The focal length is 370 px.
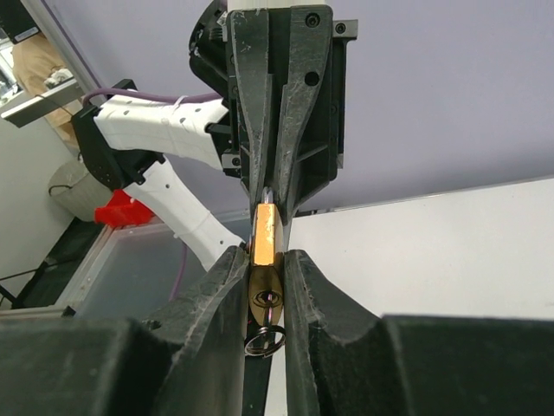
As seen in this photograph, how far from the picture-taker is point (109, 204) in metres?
1.070

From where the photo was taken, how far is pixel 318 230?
31.63 inches

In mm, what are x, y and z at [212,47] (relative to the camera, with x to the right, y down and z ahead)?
(-51, -126, 291)

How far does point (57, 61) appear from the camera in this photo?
1.342 m

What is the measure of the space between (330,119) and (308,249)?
564 millimetres

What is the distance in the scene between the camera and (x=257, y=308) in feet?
0.419

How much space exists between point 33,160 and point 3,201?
0.368 m

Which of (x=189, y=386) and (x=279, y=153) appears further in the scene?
(x=279, y=153)

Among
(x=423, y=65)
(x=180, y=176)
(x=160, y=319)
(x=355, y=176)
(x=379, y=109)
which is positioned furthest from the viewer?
(x=180, y=176)

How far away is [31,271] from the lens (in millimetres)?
2245

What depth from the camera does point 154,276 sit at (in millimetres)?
864

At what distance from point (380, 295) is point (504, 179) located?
0.383m

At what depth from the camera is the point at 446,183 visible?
796 mm

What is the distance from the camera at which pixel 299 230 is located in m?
0.822

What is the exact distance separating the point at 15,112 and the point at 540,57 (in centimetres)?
108.4

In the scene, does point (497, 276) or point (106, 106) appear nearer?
point (106, 106)

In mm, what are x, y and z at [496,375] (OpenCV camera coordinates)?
(18, 14, 31)

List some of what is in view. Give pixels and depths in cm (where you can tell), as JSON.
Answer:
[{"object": "small brass padlock", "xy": [264, 236], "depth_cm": 13.8}, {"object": "thin wire key ring", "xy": [264, 341]}]
